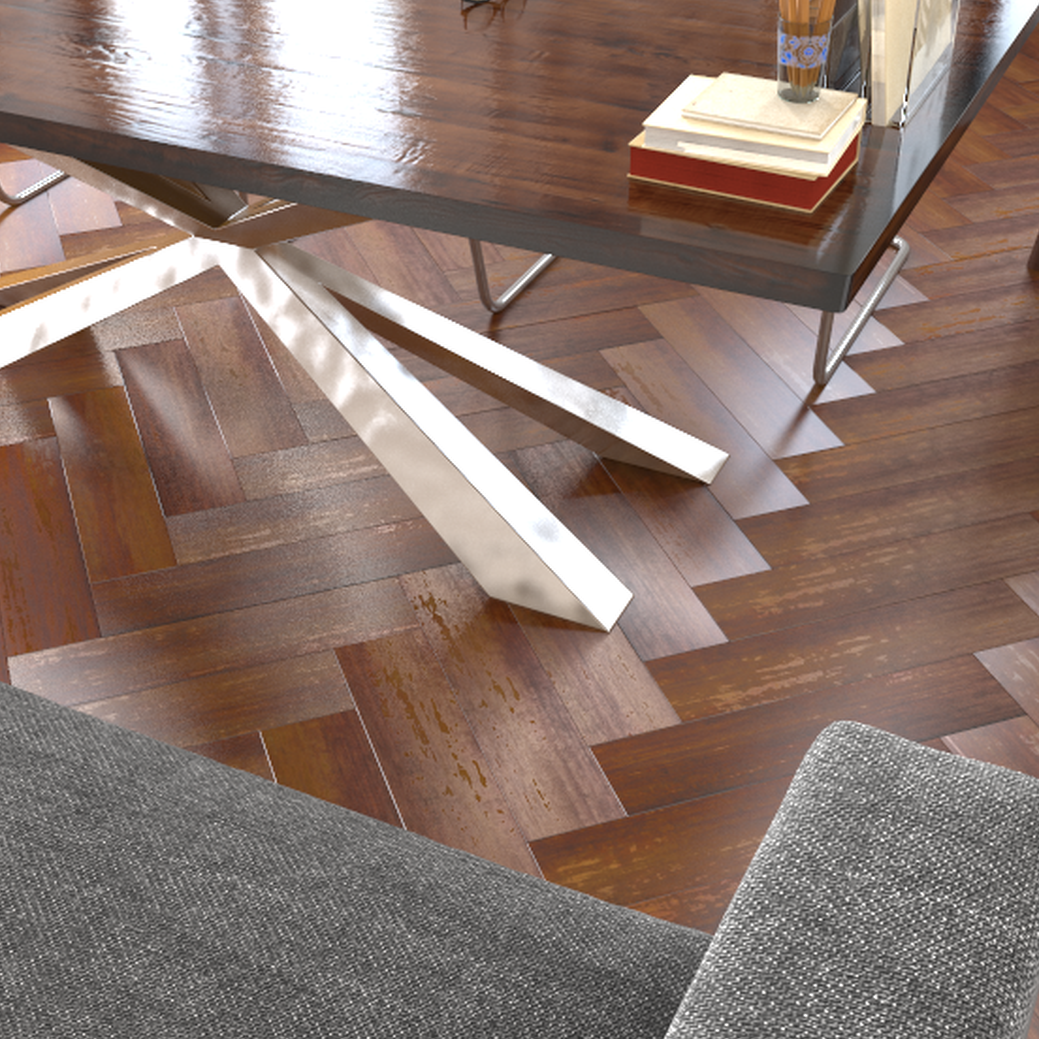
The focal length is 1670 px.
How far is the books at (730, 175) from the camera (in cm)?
187.2
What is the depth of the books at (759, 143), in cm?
185.4
